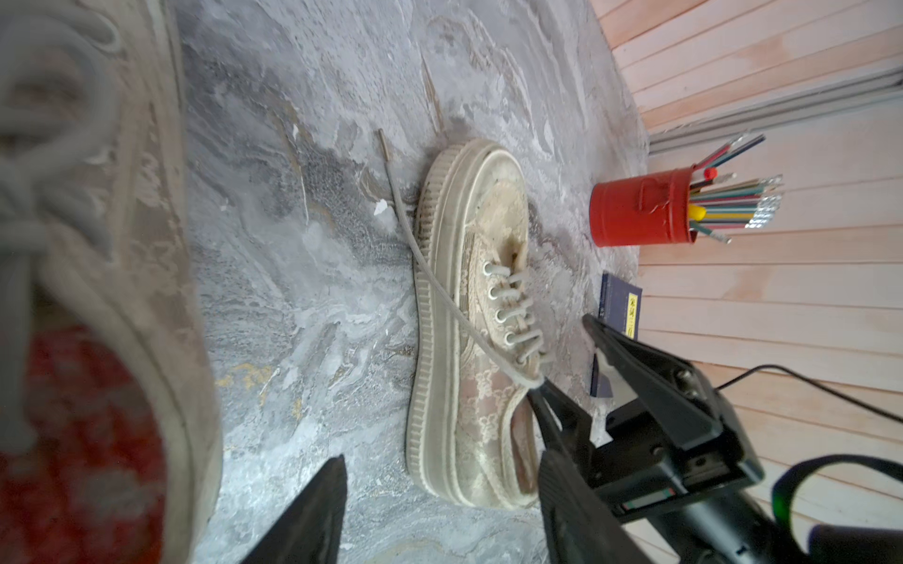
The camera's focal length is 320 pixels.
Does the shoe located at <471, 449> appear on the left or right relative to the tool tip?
Right
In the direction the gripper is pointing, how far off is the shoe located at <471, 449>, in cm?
7.0 cm
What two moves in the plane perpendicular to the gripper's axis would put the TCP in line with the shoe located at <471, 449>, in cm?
1.8 cm right / 8.4 cm down
